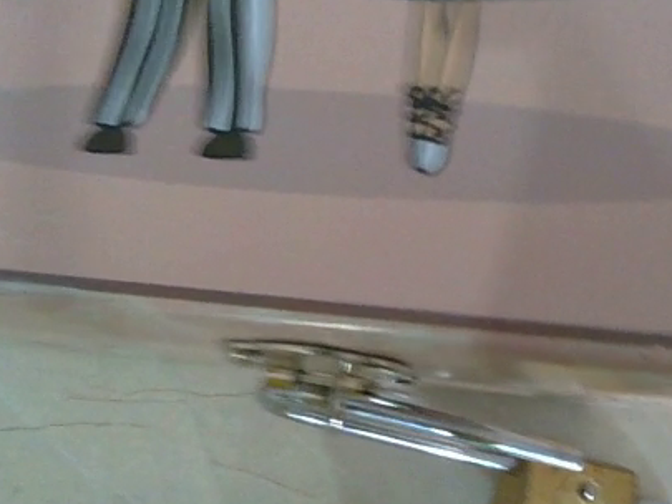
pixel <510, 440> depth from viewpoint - 132mm
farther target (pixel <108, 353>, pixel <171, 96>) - pixel <108, 353>
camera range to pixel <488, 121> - 72mm
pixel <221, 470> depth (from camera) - 151mm
